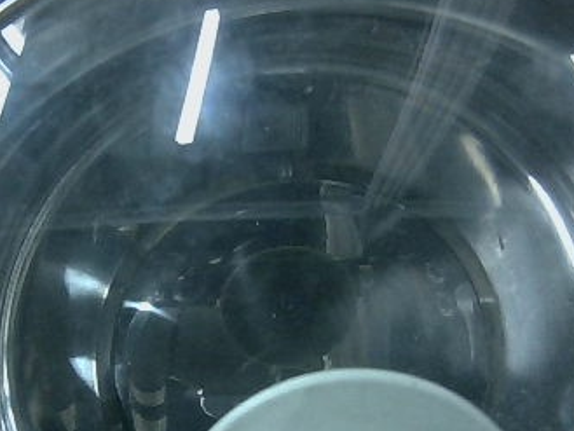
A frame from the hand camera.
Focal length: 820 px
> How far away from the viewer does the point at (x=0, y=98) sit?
Around 17.6 centimeters.
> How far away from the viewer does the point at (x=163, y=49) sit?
Around 18.6 centimeters.
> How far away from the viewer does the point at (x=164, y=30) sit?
Around 18.4 centimeters.
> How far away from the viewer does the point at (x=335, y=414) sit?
Around 13.8 centimeters.
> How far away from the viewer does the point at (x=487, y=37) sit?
Around 19.1 centimeters.
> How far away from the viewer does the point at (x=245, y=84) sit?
Around 20.0 centimeters.
